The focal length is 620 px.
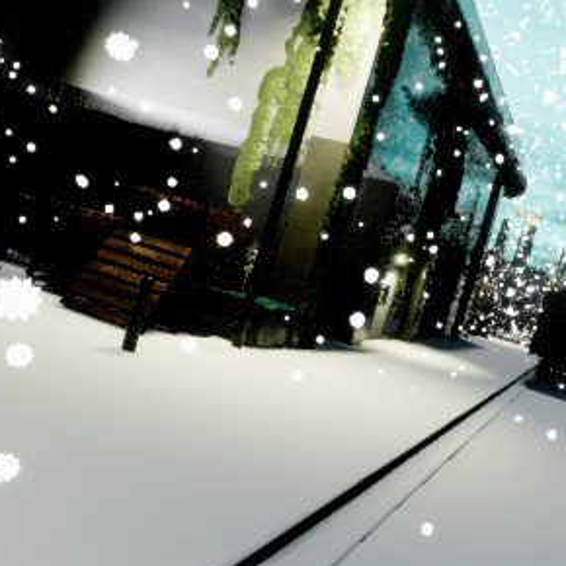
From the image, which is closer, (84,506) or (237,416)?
(84,506)

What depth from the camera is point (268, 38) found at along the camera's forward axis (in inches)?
636

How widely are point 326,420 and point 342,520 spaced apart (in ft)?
9.57

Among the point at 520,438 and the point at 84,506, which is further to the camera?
the point at 520,438

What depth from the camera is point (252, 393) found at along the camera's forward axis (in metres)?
9.54

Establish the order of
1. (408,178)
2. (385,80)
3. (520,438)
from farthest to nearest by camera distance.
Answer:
(408,178), (385,80), (520,438)

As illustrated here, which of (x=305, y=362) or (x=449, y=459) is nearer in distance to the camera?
(x=449, y=459)

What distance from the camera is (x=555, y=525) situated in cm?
746

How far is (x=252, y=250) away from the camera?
19234 millimetres

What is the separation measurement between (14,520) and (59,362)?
440 cm

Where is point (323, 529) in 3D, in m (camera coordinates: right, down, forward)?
(0.41, 2.26, 5.77)

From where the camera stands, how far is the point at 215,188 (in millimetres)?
21306

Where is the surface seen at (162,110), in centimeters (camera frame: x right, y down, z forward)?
(-311, -480, 1831)

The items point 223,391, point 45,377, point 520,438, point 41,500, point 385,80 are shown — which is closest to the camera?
point 41,500

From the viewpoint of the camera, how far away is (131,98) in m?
17.9

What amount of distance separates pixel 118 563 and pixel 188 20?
51.7ft

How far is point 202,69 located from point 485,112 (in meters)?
9.97

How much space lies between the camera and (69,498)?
195 inches

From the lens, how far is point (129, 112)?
20836mm

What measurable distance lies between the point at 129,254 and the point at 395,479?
8547mm

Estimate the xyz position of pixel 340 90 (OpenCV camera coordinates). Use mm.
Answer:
(1434, -4495, 14567)

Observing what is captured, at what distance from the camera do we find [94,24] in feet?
61.3

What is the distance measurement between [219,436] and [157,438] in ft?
2.49
